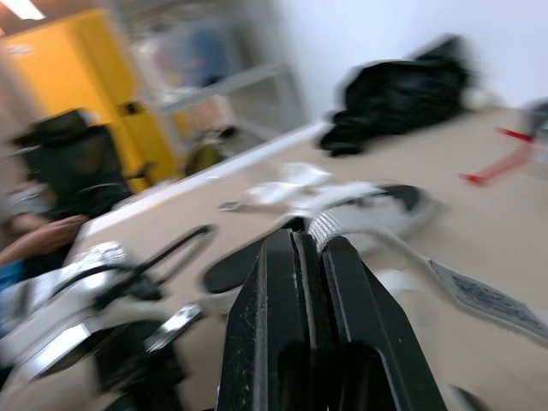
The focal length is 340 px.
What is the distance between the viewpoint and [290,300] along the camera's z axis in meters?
0.062

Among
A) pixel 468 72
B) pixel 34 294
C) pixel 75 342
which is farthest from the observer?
pixel 468 72

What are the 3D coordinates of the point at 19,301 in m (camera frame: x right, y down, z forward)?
(-0.188, 0.069, 0.242)

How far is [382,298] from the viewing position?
0.067 m

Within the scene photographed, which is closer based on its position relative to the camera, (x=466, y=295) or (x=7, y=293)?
(x=466, y=295)

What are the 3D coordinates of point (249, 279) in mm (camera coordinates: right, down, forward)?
(-6, 16, 72)

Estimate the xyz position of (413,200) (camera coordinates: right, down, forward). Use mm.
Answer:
(144, -7, 351)

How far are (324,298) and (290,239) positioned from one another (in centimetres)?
1.9

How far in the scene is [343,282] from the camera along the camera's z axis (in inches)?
2.63

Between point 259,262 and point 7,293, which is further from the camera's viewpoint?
point 7,293

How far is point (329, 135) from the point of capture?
650mm

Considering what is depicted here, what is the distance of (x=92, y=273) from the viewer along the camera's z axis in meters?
0.235

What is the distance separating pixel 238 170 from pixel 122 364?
0.599 meters

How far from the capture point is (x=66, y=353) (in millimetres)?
173

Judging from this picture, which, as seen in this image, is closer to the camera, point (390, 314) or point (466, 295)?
point (390, 314)

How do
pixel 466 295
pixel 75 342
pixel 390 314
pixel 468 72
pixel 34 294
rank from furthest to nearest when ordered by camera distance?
pixel 468 72
pixel 34 294
pixel 75 342
pixel 466 295
pixel 390 314

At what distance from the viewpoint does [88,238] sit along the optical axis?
2.335ft

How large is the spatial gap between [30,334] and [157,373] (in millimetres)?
79

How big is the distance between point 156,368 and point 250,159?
639mm

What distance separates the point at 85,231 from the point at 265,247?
80.7cm

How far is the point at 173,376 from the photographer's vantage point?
0.222m

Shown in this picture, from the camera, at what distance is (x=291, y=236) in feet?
0.270
